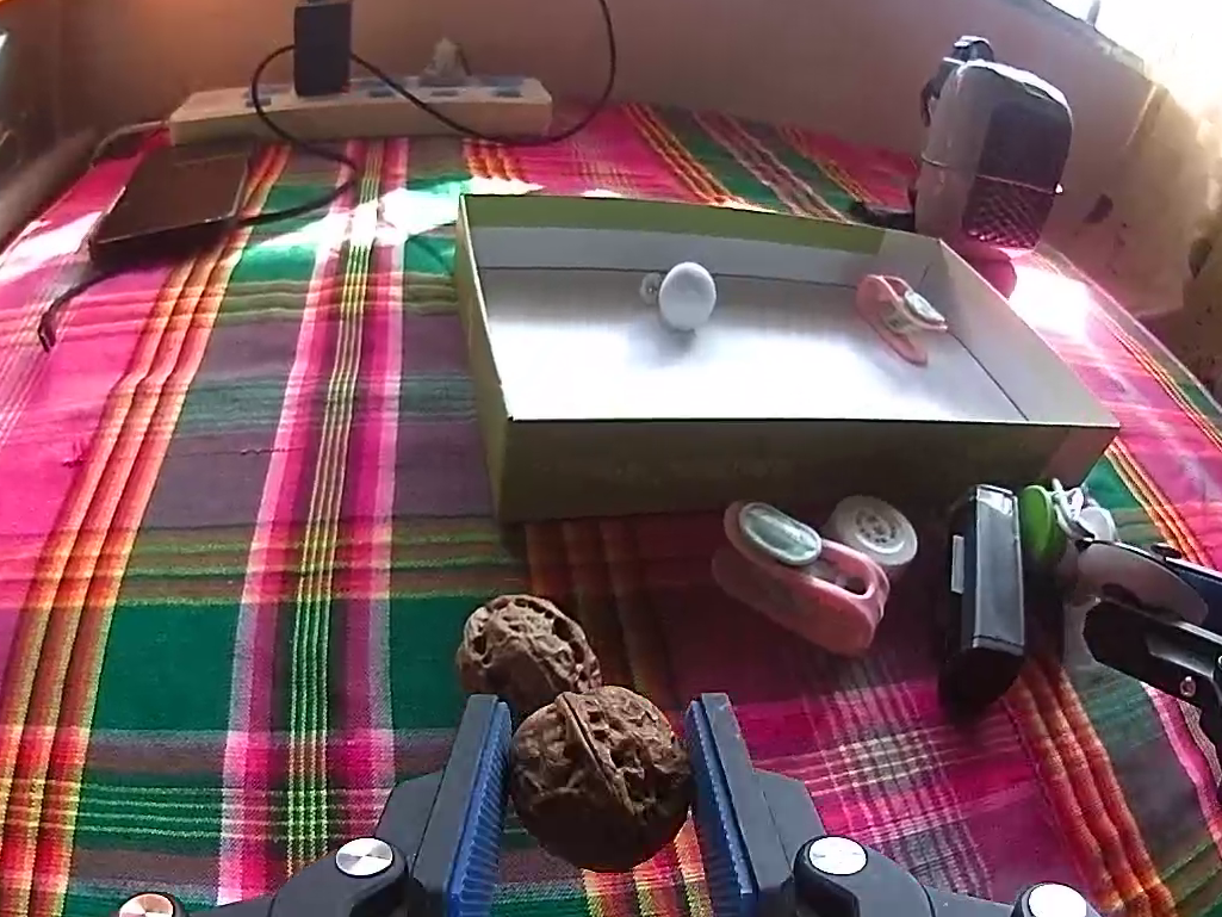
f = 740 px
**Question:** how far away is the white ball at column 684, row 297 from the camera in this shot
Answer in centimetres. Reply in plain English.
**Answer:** The white ball at column 684, row 297 appears at a camera distance of 26.9 centimetres.

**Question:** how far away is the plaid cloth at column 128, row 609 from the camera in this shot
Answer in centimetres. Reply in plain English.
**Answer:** The plaid cloth at column 128, row 609 appears at a camera distance of 16.3 centimetres.

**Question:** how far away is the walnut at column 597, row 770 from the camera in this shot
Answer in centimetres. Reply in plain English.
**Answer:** The walnut at column 597, row 770 appears at a camera distance of 10.4 centimetres.

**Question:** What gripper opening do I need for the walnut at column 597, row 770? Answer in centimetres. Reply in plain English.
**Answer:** The width of the walnut at column 597, row 770 is 2.7 centimetres.

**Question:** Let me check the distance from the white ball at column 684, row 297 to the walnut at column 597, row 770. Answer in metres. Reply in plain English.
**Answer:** The Euclidean distance from the white ball at column 684, row 297 to the walnut at column 597, row 770 measures 0.209 metres.

